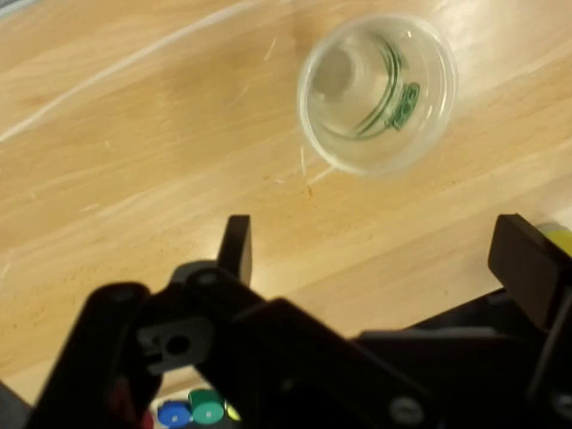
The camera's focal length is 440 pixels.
Estimate the distance between the camera and the wooden tabletop at (153,196). Tell me briefly.
=> It's roughly 394 mm from the lens.
closer one? the spot at pixel (546,263) / the spot at pixel (223,190)
Tell me briefly.
=> I'd say the spot at pixel (546,263).
Based on this photo, what's the distance between the spot at pixel (189,390) and the wooden tabletop at (153,196)? Tell me briefly.
=> It comes to 248 mm.
Need the closer of the spot at pixel (24,344) and the spot at pixel (269,323) to the camera. Tell me briefly.
=> The spot at pixel (269,323) sits closer.
I need to know if the spot at pixel (336,340) is closer than 50 mm to the camera. Yes or no?
=> no
distance from the spot at pixel (223,190) to the spot at pixel (67,318)? Tell me briefly.
=> Just about 208 mm.
How far is the spot at pixel (24,344) located from the spot at pixel (546,263)? Tell me briefly.
=> Best guess: 484 mm.
